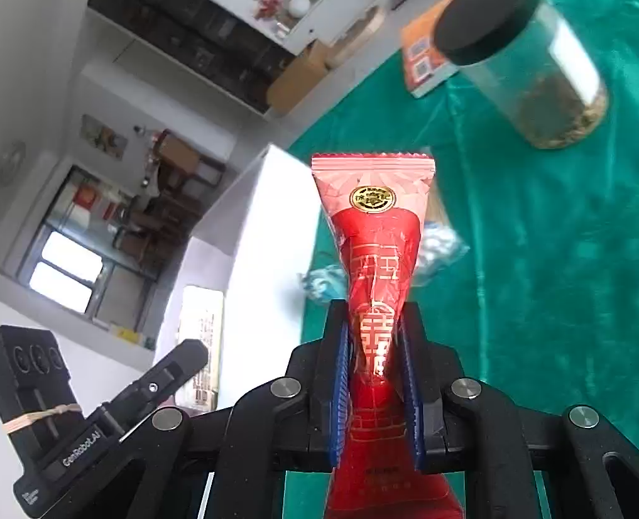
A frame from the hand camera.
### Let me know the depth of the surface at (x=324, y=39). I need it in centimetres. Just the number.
274.3

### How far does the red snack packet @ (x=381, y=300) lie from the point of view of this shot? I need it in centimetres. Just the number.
10.8

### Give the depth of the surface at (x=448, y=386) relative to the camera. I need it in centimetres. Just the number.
8.3

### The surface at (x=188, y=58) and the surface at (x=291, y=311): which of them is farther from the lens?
surface at (x=188, y=58)

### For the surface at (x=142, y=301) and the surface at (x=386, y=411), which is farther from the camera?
surface at (x=142, y=301)

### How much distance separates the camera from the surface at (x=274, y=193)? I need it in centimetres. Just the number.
51.3

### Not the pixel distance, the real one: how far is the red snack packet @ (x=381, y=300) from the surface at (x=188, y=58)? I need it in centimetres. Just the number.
379.3

